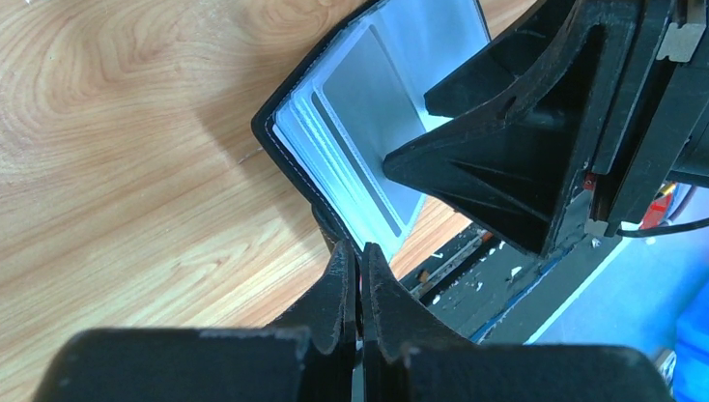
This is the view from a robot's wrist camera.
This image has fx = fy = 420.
**Work out how far the point at (x=708, y=110) is from the camera's viewpoint. [centimeters]**
Around 11.3 cm

**Am I right that the point at (x=423, y=105) is closer to the camera than the point at (x=588, y=333), or not?**
Yes

**does the point at (x=116, y=83) exceed 20 cm in distance from the camera**
No

**Depth estimate for the point at (x=40, y=219), please. [centimeters]**
Around 15.3 cm

**Let me check the distance from the point at (x=40, y=219) to the point at (x=382, y=254). [centimeters]**
Around 12.6 cm

**Please determine whether the point at (x=445, y=106) is closer to the camera than the point at (x=382, y=254).**
No

**Estimate the true distance between the point at (x=445, y=106) and the point at (x=708, y=110). [centimeters]**
Around 11.6 cm

